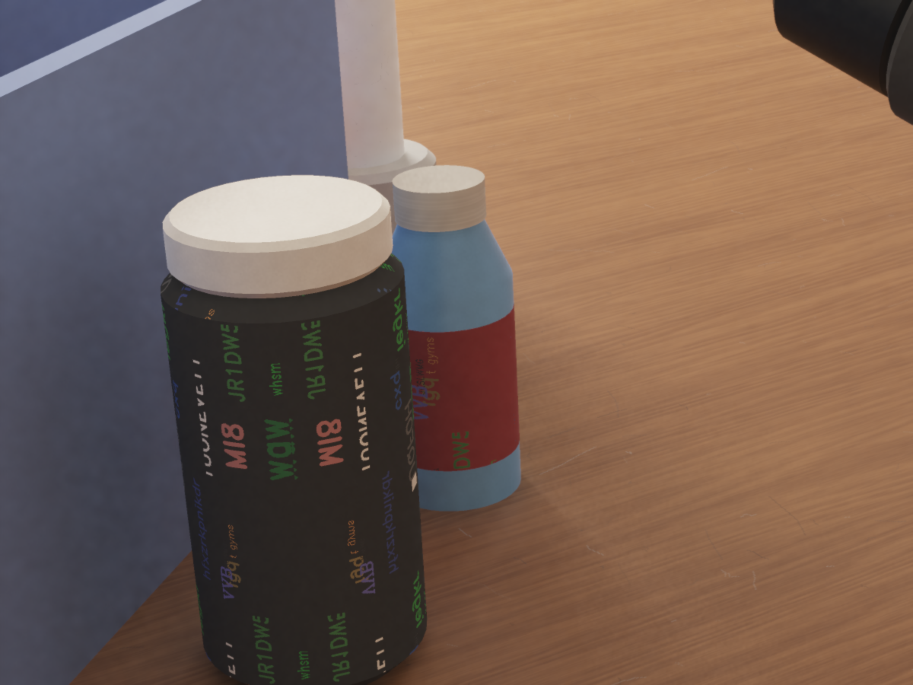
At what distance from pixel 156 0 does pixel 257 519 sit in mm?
274

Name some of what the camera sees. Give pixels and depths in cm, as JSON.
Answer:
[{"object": "bottle", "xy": [458, 339], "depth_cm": 57.1}]

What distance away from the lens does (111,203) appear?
511 mm

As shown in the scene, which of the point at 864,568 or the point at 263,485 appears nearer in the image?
the point at 263,485

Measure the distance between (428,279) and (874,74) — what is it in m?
0.151

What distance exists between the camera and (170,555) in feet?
1.851

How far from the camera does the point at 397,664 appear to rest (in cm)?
49.8

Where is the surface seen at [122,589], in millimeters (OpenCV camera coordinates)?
(-101, 75, 535)

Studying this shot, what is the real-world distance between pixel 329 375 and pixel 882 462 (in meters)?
0.241

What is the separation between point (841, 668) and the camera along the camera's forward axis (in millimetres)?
496

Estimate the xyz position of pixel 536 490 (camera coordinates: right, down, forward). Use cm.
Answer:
(2.7, 5.1, 60.5)

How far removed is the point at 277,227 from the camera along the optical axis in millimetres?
453

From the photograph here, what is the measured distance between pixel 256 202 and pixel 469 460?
0.149 metres

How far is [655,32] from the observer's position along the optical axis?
4.057 feet

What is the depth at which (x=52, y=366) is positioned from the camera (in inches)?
19.16

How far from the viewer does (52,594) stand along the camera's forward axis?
49.6cm

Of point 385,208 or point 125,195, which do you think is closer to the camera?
point 385,208

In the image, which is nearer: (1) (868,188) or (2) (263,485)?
(2) (263,485)
